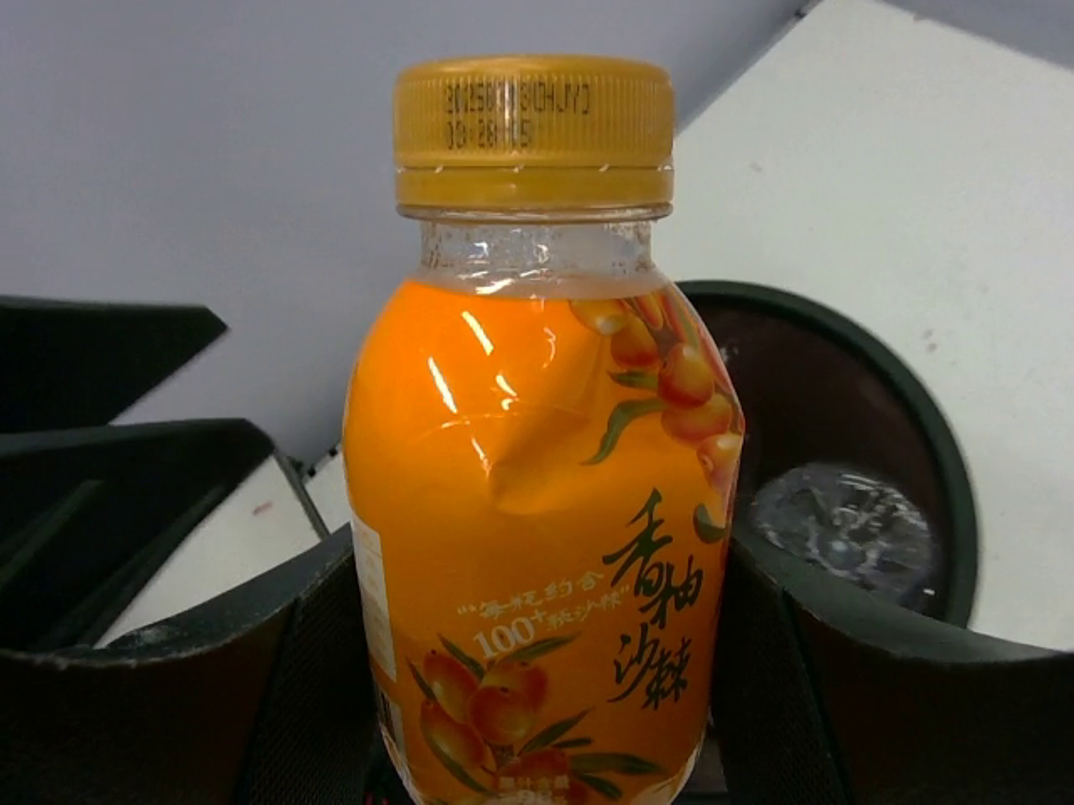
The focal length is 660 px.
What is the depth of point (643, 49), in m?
0.597
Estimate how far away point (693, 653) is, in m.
0.101
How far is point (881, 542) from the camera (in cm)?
21.1
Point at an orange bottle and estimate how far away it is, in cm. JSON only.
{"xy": [542, 428], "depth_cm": 8.2}
